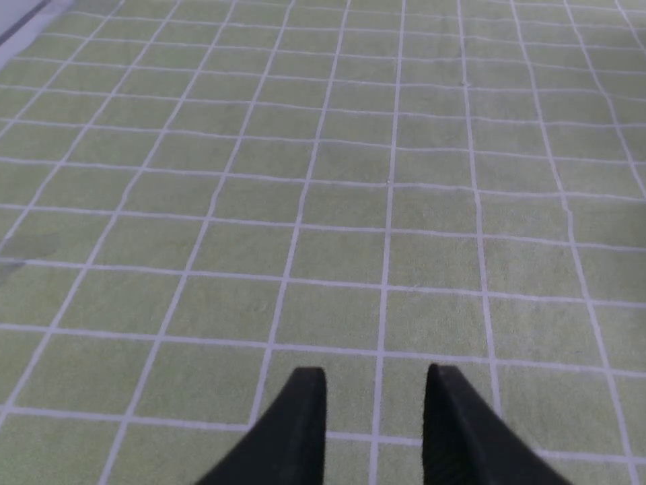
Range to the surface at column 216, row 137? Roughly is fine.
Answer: 0.40 m
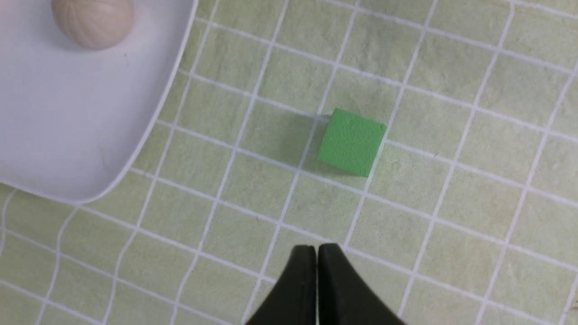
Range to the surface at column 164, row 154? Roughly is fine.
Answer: 0.30 m
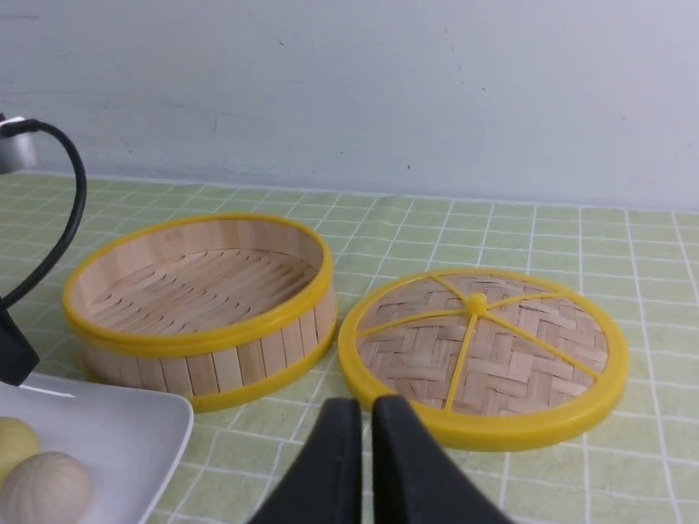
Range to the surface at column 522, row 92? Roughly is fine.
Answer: 0.76 m
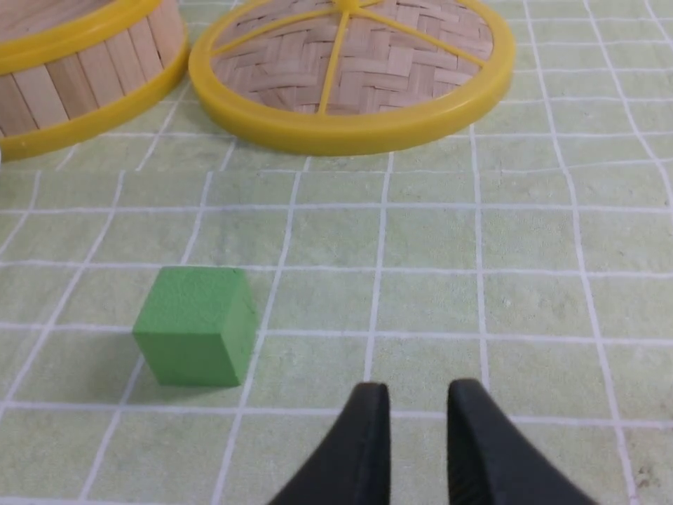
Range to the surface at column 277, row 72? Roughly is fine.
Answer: 0.41 m
